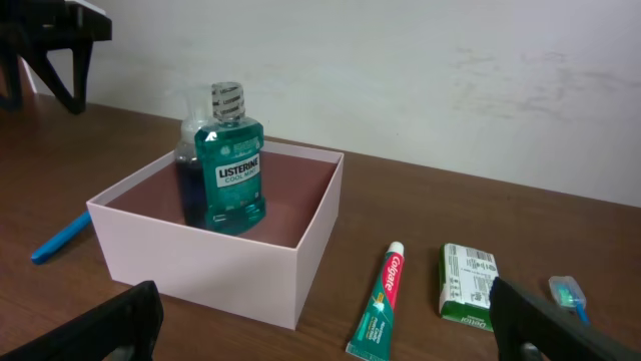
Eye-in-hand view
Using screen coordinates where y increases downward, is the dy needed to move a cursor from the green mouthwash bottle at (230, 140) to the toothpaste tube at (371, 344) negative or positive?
positive

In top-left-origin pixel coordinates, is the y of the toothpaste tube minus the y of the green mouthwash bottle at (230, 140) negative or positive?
positive

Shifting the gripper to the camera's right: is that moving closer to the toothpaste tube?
yes

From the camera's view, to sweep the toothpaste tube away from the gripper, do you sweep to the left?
no

